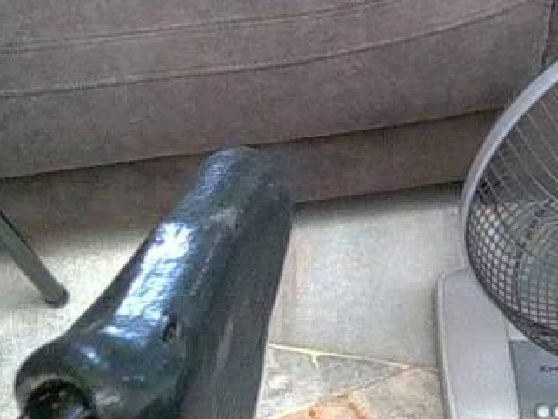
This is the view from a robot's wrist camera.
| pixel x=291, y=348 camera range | 0.832 metres |
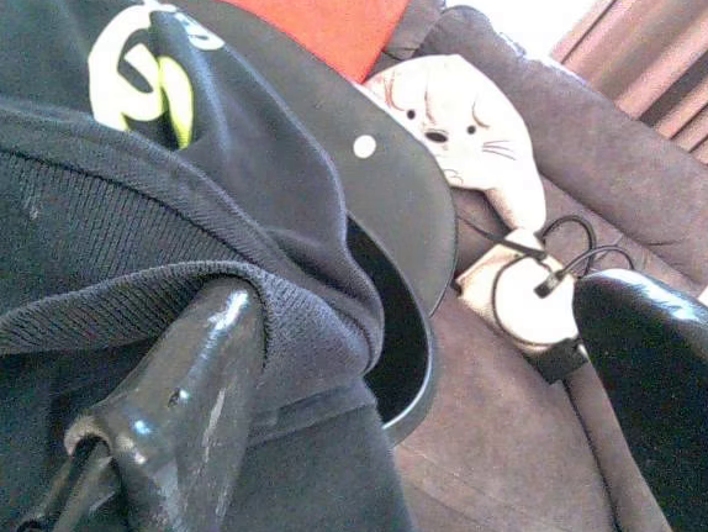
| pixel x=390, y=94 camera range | 0.930 metres |
